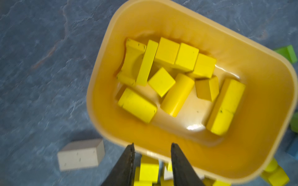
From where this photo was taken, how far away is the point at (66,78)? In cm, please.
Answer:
18.0 centimetres
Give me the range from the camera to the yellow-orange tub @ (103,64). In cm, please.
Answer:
12.3 centimetres
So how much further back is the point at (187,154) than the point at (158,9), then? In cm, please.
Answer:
3.3 centimetres
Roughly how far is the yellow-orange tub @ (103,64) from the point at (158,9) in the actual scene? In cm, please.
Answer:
8.7 centimetres
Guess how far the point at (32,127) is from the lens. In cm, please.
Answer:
18.5 centimetres
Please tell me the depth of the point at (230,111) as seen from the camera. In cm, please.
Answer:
17.7 centimetres
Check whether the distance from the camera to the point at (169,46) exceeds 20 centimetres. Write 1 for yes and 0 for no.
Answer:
0
